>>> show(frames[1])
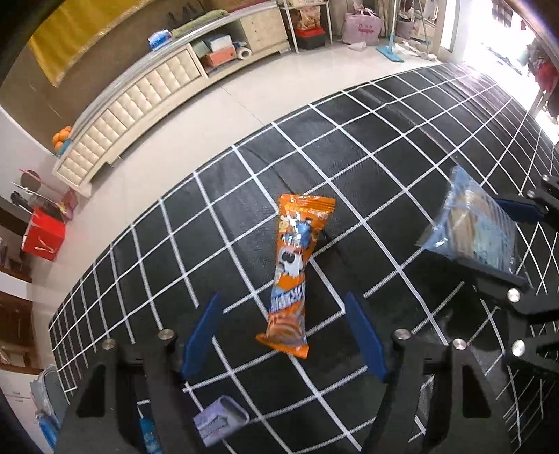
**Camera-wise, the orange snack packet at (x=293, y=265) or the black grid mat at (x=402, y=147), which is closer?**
The orange snack packet

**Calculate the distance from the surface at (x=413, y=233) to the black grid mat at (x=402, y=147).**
8.9 centimetres

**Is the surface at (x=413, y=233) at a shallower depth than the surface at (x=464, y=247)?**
Nope

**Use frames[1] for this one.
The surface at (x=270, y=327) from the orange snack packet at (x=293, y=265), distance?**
4.3 centimetres

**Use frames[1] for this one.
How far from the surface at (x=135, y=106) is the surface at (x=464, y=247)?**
140.0 centimetres

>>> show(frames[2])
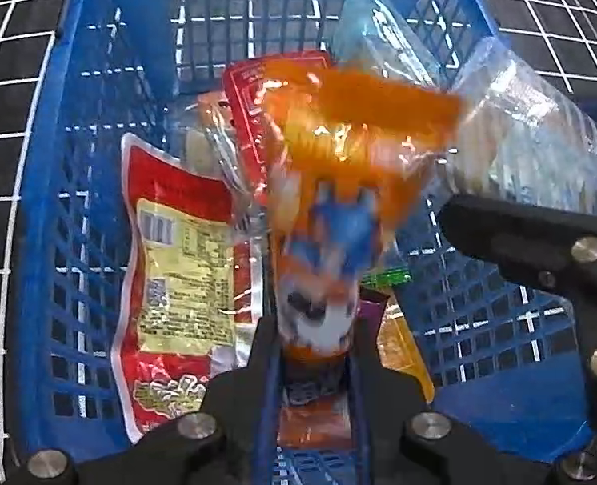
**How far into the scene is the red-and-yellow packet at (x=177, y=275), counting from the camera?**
21.8 centimetres

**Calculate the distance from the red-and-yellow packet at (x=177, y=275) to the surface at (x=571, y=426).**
17.1 centimetres

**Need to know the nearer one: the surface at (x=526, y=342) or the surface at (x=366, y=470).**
The surface at (x=366, y=470)

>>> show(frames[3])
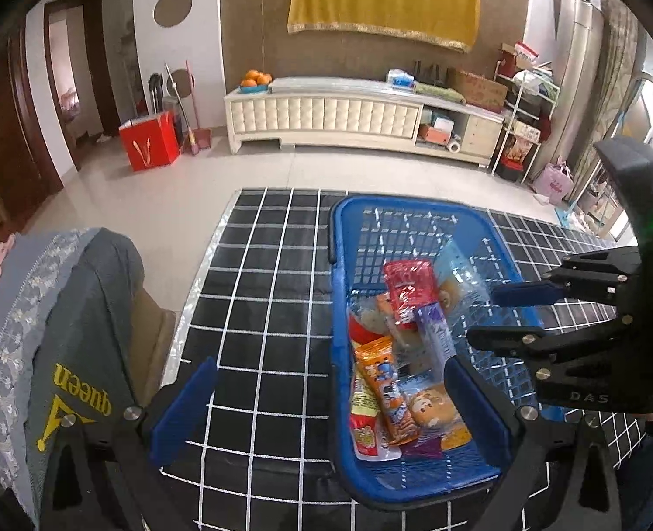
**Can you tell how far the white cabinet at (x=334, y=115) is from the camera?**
135.8 centimetres

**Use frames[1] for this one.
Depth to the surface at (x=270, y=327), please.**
12.6 centimetres

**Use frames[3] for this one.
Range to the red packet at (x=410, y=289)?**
27.7 centimetres

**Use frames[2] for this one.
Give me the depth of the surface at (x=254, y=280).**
24.2 centimetres

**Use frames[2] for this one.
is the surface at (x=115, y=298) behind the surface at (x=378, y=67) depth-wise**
Nope

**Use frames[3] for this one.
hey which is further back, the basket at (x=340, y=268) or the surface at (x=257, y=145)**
The surface at (x=257, y=145)

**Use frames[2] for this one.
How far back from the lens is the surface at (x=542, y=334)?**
15.3 centimetres

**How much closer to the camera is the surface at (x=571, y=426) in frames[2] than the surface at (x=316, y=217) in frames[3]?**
31.3 centimetres

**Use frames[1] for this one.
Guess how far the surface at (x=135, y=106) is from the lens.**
83.4 centimetres

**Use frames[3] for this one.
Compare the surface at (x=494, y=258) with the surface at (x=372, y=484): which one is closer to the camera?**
The surface at (x=372, y=484)

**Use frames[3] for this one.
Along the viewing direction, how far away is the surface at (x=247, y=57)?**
132.6 centimetres

